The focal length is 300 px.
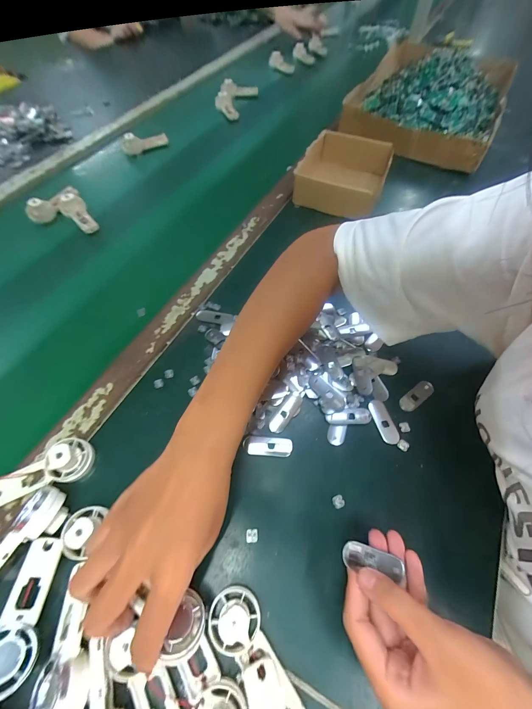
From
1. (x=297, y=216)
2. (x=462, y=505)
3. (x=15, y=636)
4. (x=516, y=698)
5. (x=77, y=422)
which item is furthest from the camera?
(x=297, y=216)

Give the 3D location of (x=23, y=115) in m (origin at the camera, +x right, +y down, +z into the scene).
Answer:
(-0.498, -0.493, 0.622)

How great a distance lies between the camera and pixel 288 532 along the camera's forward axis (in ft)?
0.92

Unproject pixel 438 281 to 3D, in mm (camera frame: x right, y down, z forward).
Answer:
(149, -63, 262)

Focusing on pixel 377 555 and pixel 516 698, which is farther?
pixel 377 555

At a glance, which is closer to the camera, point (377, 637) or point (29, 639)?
point (377, 637)

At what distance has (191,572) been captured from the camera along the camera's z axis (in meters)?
0.20

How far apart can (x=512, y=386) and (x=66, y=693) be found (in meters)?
0.39

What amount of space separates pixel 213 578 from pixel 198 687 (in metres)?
0.06

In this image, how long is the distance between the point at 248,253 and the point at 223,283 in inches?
2.93

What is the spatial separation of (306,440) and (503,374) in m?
0.19

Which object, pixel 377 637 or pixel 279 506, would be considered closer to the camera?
pixel 377 637

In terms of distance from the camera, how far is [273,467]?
12.05 inches

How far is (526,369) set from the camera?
23.4 cm

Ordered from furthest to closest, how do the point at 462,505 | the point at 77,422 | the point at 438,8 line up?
the point at 438,8, the point at 77,422, the point at 462,505

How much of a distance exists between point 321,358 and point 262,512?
182 mm

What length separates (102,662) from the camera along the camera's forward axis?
211mm

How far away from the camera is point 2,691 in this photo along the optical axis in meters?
0.20

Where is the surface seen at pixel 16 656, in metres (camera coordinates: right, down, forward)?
(-0.176, 0.213, 0.213)

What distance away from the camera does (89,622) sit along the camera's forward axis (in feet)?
0.60

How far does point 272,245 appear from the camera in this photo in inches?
19.06

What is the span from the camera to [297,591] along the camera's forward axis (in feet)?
0.84

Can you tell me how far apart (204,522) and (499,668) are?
0.19 metres
